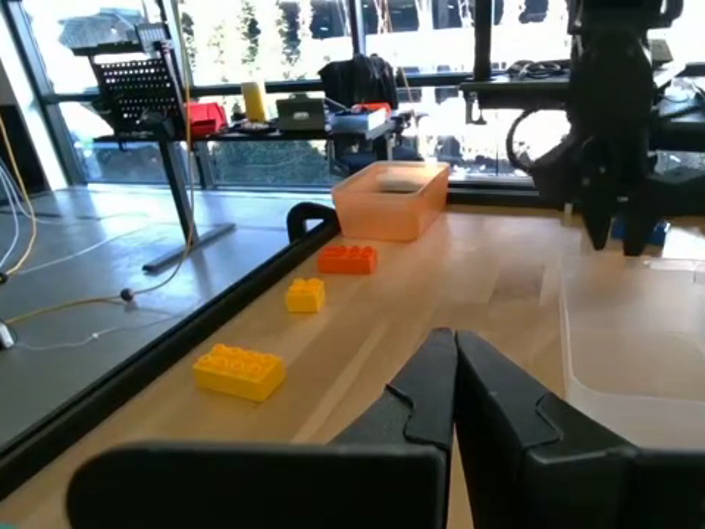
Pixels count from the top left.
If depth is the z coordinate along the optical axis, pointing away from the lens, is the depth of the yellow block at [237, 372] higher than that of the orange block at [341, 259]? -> no
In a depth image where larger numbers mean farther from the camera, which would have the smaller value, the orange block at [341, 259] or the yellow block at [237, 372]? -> the yellow block
